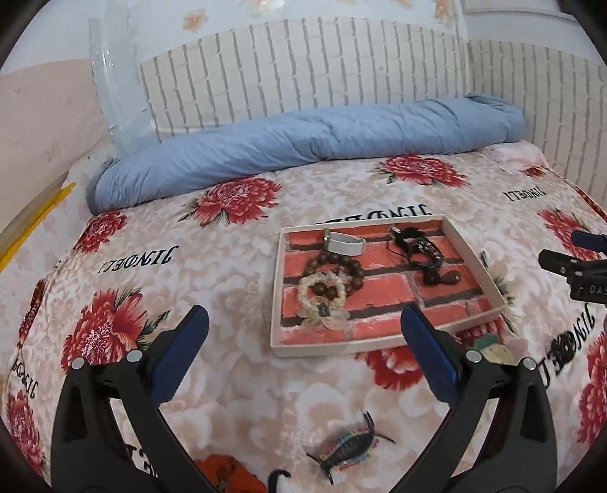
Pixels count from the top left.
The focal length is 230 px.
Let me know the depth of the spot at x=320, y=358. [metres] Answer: 0.268 m
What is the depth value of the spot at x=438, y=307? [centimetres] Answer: 29.3 cm
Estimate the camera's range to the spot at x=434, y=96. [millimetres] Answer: 1005 mm
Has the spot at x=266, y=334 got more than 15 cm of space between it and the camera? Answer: yes
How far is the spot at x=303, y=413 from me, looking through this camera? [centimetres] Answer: 21.3 cm
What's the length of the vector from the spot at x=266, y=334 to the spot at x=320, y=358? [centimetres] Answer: 7.8 cm
